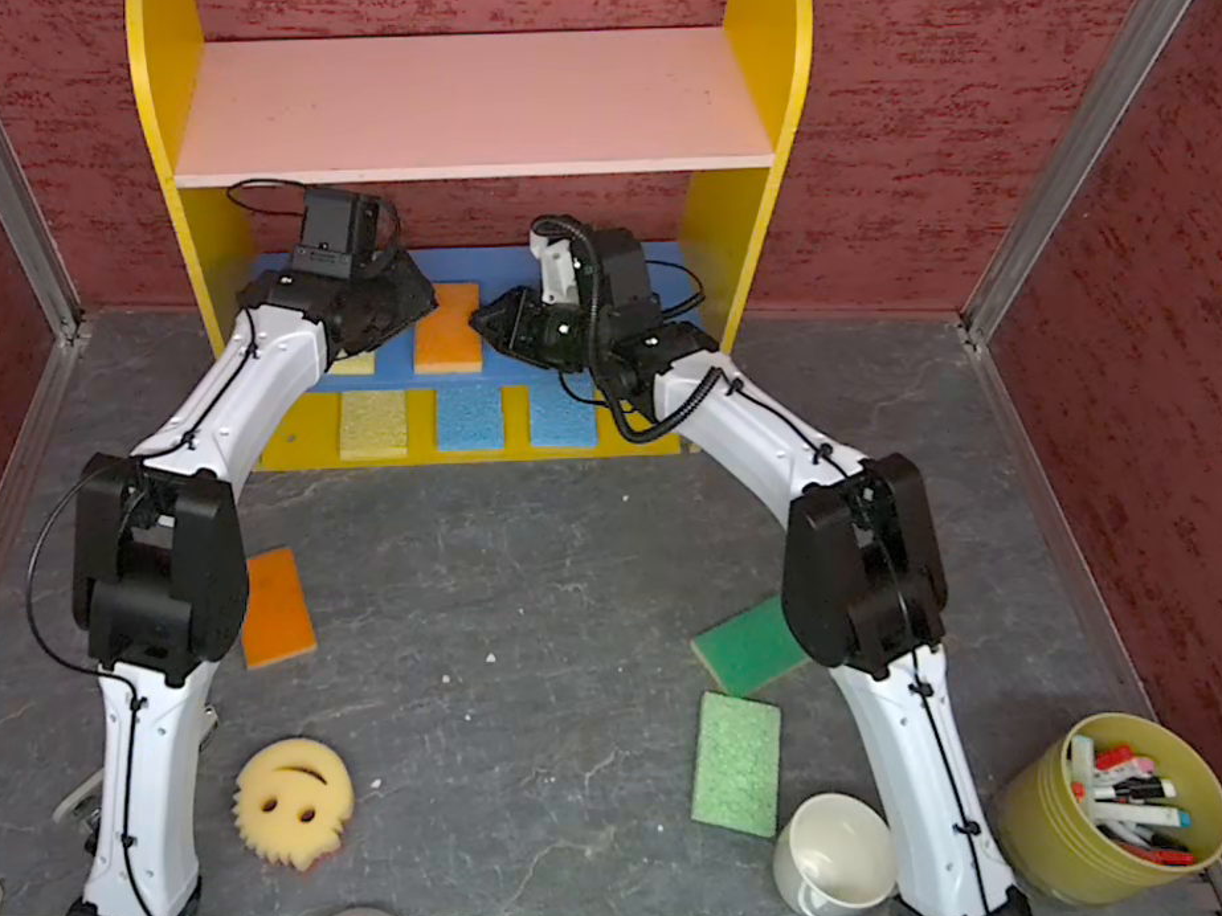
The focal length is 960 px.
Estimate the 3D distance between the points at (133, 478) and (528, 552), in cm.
50.4
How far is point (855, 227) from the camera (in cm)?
116.8
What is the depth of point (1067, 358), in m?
1.111
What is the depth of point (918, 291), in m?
1.262
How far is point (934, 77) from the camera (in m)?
1.016
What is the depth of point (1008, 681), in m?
0.932
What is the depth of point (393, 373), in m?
0.978
